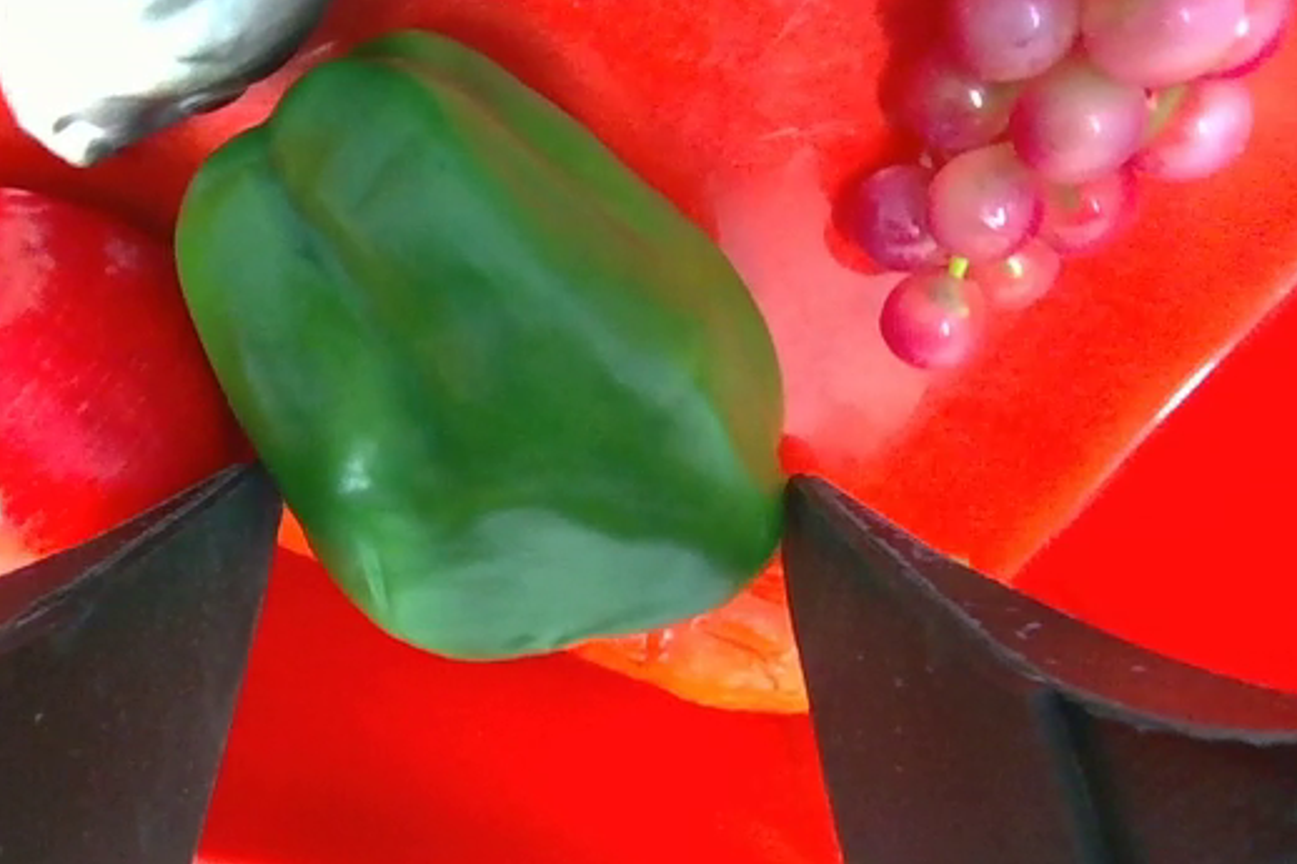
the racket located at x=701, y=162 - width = No racket visible
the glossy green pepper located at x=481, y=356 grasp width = 7.1 cm
